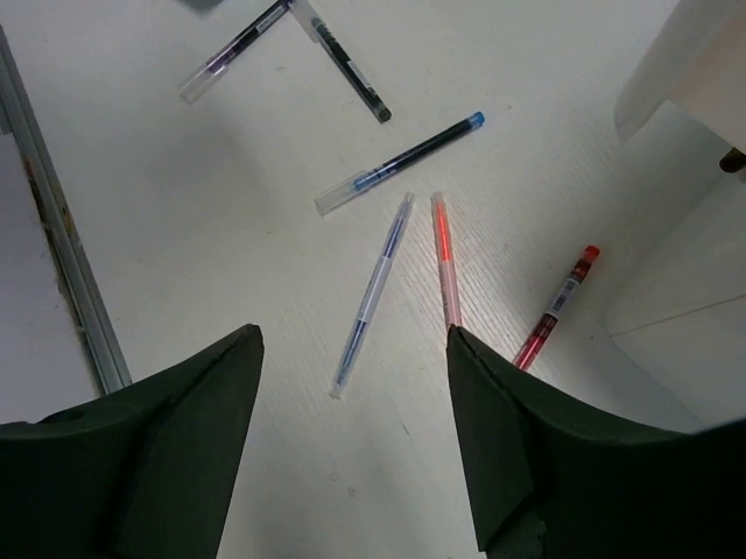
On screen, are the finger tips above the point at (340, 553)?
yes
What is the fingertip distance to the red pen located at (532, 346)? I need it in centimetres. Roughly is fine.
19
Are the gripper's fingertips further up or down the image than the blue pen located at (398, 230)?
down
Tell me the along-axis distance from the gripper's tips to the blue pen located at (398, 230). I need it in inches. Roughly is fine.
6
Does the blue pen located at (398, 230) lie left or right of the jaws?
right
